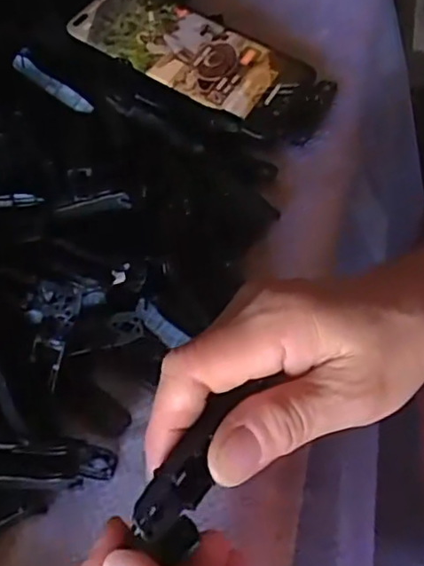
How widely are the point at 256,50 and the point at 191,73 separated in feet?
0.18

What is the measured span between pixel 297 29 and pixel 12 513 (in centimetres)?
37.2

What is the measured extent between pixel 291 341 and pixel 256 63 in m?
0.26

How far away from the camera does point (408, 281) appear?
252 mm

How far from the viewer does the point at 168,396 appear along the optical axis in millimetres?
206

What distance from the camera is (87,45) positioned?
15.17 inches

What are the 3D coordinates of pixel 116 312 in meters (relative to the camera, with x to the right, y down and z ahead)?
(-0.047, 0.014, 0.304)

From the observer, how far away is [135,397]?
0.30m

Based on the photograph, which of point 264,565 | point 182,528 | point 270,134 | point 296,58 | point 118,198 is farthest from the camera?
point 296,58

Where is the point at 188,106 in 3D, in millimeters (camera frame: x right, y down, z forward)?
(-15, -110, 370)

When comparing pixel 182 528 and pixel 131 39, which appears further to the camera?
pixel 131 39

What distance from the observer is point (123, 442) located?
0.952 ft

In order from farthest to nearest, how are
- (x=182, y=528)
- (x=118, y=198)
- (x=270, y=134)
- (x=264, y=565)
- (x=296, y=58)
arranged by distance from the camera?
(x=296, y=58)
(x=270, y=134)
(x=118, y=198)
(x=264, y=565)
(x=182, y=528)

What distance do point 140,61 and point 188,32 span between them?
0.05 m

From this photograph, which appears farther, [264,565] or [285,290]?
[264,565]

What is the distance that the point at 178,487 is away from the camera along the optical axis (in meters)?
0.20

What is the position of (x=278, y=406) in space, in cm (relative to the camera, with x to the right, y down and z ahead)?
(2.2, 4.0, 20.8)

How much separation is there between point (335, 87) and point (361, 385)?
0.841 ft

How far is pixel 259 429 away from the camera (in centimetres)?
20.5

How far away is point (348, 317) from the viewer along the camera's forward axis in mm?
215

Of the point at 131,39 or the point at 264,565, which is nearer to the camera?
the point at 264,565

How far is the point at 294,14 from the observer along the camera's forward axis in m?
0.46
